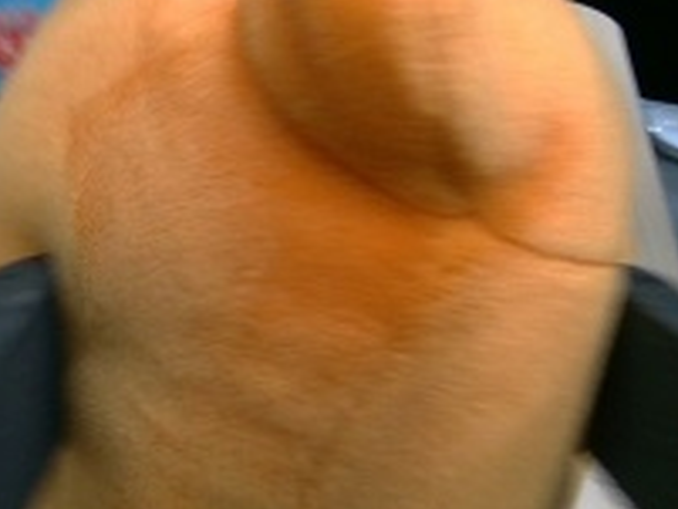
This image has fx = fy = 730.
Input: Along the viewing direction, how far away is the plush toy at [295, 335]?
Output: 7.4 centimetres
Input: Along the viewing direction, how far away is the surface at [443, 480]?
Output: 7.6 centimetres
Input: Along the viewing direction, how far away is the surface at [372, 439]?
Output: 7.5 centimetres
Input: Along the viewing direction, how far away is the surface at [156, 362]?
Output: 7.6 centimetres
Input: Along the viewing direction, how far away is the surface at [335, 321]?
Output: 7.4 centimetres
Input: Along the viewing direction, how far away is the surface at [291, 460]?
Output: 7.5 centimetres
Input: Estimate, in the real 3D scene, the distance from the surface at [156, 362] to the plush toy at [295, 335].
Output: 1.5 centimetres
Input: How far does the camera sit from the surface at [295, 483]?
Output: 7.5 centimetres
